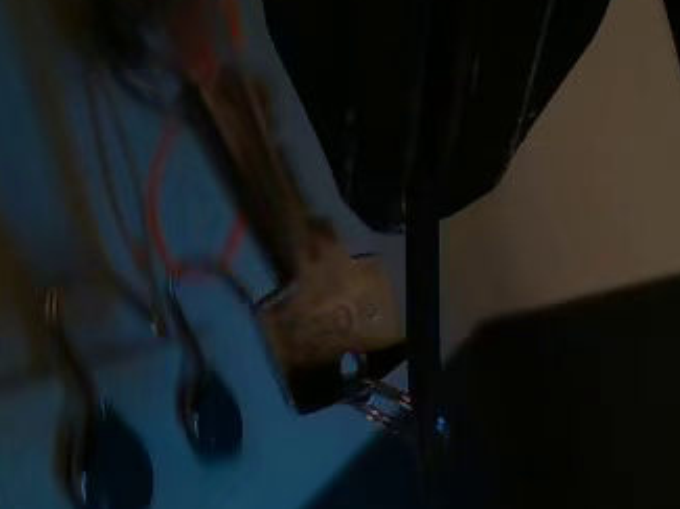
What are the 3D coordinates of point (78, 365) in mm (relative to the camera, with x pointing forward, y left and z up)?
(135, 43, -18)

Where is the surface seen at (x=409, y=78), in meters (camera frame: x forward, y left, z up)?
(0.080, -0.006, 0.016)

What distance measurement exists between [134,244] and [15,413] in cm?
4.6

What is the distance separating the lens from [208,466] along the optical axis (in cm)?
16.9

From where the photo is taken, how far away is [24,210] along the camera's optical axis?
0.13m

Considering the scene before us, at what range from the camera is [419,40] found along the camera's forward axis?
0.08m

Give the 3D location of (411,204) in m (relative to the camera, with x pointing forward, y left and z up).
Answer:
(0.094, -0.008, 0.006)

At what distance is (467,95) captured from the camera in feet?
0.27

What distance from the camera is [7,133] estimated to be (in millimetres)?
133

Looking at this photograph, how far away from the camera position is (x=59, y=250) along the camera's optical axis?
138 millimetres

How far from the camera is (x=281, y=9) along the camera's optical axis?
0.255 ft

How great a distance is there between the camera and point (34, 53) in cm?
14.3

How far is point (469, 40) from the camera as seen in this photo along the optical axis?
0.251 ft

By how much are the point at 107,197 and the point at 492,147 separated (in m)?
0.09
